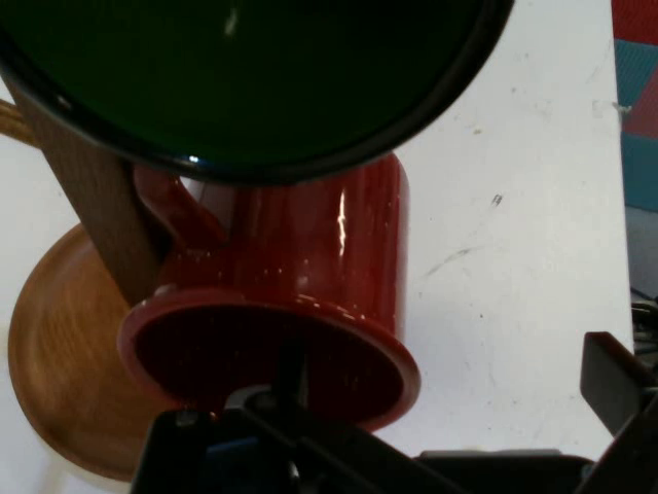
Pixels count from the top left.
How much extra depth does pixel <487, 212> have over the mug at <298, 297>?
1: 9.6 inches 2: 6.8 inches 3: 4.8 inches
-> 2
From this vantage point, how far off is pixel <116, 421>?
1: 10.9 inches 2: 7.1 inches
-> 1
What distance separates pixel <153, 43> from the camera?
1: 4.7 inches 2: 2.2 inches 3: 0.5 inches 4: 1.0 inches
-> 1
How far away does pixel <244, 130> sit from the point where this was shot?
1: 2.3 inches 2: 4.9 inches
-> 2
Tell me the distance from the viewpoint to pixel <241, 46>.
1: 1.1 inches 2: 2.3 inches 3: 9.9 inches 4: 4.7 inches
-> 4
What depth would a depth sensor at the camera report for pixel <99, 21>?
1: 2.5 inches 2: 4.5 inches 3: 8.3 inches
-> 2
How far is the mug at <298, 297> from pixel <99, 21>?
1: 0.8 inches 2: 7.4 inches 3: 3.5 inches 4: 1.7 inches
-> 3
